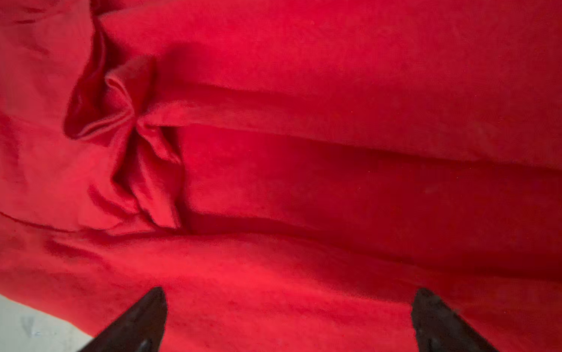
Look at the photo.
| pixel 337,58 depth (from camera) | 5.2 inches |
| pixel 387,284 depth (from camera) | 4.9 inches |
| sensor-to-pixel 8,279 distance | 7.7 inches |
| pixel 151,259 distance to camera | 6.3 inches |
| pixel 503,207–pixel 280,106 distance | 4.5 inches |
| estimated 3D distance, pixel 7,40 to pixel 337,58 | 9.0 inches |
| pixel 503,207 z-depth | 4.4 inches |
